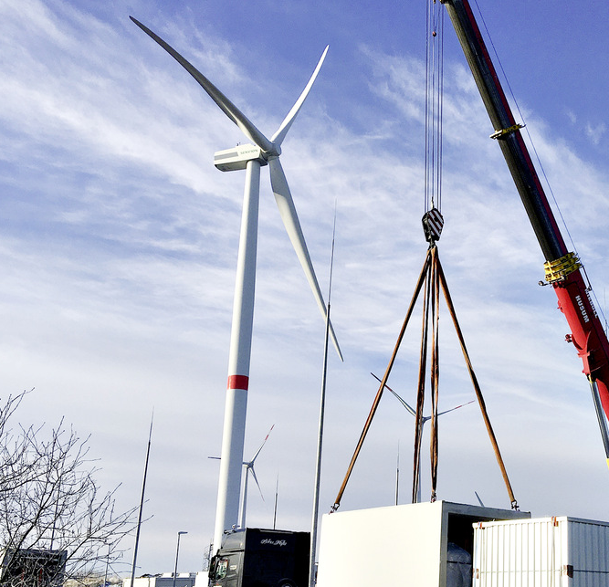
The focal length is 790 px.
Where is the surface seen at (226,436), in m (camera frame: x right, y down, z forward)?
(-4.19, 7.75, 42.45)

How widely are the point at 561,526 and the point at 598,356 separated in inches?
408

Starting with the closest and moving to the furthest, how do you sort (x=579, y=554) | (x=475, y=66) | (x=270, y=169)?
(x=579, y=554) < (x=475, y=66) < (x=270, y=169)

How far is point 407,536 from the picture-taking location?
17.9m

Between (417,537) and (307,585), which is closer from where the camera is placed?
(417,537)

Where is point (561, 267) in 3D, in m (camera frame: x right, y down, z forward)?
(8.27, -0.82, 24.97)

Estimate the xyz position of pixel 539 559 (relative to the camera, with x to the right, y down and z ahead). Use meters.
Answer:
(4.79, 5.42, 15.70)

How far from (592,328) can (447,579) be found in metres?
11.0

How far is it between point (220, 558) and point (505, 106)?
58.6ft

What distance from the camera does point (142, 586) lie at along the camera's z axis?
55.7 metres

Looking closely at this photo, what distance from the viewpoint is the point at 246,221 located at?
46.7m

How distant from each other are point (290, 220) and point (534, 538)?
1331 inches

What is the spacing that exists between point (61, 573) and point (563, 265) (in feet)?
61.0

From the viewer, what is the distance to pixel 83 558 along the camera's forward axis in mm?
11390

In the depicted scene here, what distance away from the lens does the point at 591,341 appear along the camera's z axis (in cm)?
2461

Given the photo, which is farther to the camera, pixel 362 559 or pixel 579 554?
pixel 362 559

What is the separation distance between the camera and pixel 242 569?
83.6 feet

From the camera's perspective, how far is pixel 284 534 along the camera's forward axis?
26.7 metres

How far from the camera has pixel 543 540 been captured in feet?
51.6

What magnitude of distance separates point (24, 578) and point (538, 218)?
1905cm

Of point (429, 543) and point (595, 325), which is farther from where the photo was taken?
point (595, 325)

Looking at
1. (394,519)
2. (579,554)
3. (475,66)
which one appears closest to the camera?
(579,554)

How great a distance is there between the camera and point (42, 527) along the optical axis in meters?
11.0
